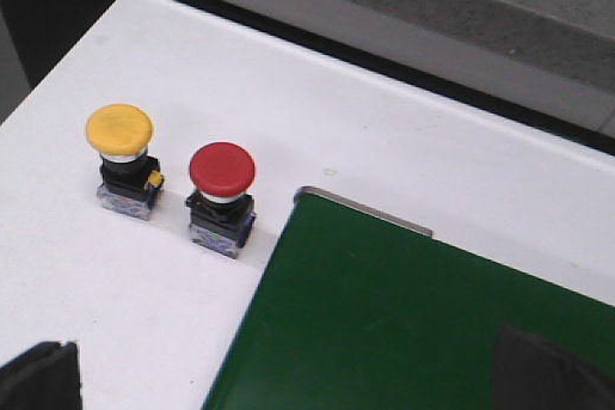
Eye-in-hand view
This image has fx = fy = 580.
Question: is the yellow button near x=118, y=129 over 1.8 centimetres wide
a: No
b: Yes
Answer: b

Question: In this image, is the red-capped button near x=221, y=169 narrower than 2 centimetres?
a: Yes
b: No
Answer: b

